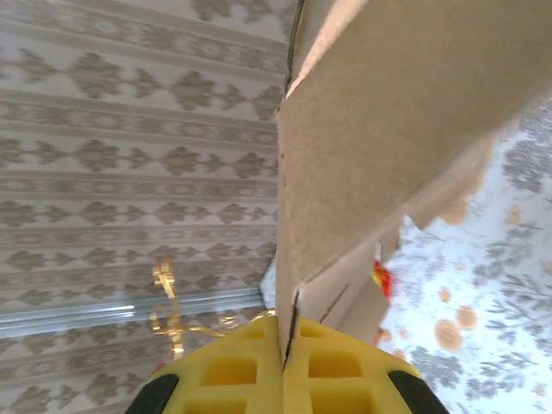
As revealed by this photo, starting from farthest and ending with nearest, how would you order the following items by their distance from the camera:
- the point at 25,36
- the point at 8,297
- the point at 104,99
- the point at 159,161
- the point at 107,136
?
the point at 8,297 → the point at 159,161 → the point at 107,136 → the point at 104,99 → the point at 25,36

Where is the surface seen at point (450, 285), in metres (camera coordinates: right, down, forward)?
(0.230, 0.106, 0.447)

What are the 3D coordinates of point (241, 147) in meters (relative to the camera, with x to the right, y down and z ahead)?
(-0.069, -0.111, 0.638)

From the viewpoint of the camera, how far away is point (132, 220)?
69.0 centimetres

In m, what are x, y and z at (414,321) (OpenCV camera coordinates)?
(0.203, 0.171, 0.501)

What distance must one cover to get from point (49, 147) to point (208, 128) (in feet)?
0.815

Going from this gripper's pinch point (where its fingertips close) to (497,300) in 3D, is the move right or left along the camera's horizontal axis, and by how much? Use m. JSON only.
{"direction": "right", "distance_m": 0.256}

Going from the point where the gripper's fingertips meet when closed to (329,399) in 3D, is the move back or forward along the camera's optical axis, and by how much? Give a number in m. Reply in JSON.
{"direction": "back", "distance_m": 0.035}

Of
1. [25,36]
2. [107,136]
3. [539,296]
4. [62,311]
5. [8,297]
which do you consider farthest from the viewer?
[62,311]

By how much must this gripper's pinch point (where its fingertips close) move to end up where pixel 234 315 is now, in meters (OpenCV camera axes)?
(-0.134, 0.289, 0.914)

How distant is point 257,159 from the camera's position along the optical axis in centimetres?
67.2

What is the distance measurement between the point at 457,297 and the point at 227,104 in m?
0.449

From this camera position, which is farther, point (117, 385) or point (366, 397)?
point (117, 385)

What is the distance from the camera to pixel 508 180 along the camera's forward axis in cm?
38.2

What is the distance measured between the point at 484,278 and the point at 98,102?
0.578 metres

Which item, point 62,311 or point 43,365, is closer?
point 43,365

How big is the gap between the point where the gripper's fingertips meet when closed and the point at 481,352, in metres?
0.425

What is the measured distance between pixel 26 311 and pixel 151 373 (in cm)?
33.2

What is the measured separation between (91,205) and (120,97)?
23.8 cm

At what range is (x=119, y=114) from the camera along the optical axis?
20.38 inches

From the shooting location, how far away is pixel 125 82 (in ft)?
1.593

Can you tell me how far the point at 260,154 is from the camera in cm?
66.4

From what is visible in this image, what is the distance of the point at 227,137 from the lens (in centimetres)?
61.2

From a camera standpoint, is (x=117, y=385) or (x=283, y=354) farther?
(x=117, y=385)

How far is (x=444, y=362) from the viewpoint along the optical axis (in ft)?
1.489

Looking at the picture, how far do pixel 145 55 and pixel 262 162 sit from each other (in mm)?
291

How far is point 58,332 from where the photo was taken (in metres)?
0.818
